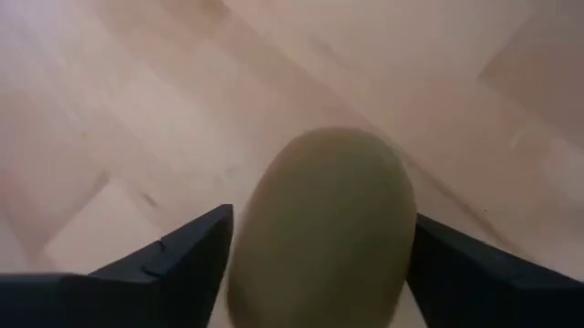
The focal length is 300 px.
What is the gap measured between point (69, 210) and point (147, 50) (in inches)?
3.33

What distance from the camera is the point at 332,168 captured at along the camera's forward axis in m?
0.11

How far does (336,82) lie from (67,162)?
0.430 feet

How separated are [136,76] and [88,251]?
0.276ft

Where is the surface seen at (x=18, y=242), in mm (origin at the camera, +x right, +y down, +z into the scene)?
(-123, 35, 133)

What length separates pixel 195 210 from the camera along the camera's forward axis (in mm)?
128

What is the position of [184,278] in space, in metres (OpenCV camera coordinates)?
(-0.024, 0.026, 0.068)

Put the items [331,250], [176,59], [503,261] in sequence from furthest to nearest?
[176,59] → [331,250] → [503,261]

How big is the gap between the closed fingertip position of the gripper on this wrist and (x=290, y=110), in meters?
0.05

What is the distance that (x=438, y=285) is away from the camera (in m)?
0.08

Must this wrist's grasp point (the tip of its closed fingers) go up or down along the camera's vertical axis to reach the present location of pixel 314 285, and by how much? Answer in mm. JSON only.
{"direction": "down", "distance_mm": 19}

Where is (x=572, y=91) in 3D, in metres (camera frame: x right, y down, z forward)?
(0.118, -0.031, 0.122)

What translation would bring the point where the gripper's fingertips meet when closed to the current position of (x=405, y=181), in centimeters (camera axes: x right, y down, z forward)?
(3.6, -1.2, 1.0)

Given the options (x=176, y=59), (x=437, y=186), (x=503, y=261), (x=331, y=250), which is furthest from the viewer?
(x=176, y=59)

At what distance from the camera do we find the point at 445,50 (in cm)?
13.1

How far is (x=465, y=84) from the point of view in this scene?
127 mm

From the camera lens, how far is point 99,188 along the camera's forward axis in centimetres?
13.5

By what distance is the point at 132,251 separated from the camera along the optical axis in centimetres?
12.7

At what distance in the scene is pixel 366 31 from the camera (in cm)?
13.7

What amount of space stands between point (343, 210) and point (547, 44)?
0.12 m

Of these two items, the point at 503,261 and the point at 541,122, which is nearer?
the point at 503,261

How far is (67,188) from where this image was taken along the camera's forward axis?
136 mm

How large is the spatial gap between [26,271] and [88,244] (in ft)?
0.10

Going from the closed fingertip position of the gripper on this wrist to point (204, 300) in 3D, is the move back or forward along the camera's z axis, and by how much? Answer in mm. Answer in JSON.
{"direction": "back", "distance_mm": 29}

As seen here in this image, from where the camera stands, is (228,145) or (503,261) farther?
(228,145)

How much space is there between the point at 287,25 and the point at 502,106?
0.334ft

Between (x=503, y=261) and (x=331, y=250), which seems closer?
(x=503, y=261)
